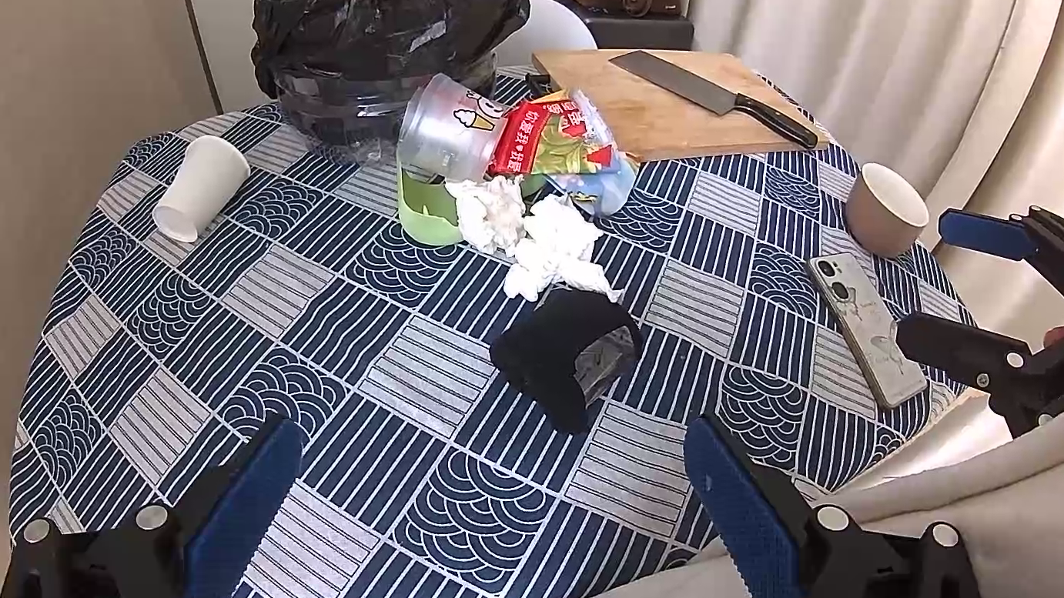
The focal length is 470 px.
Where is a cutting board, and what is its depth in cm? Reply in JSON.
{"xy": [668, 99], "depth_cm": 52.7}
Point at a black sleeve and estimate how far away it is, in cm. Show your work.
Pixel: (564, 353)
Opposite edges: (531, 311), (609, 388)
Apparent span = sqrt((609 - 531)^2 + (388 - 311)^2) = 110 px
Physical span ≈ 6.9 cm
Distance = focal length * physical span / apparent span = 470 * 6.9 / 110 = 29.5 cm
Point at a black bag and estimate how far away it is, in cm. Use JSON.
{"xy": [383, 30], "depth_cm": 31.9}
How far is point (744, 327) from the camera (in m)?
0.338
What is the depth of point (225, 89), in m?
1.358
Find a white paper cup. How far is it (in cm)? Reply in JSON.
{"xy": [199, 188], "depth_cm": 37.1}
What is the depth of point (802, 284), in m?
0.367
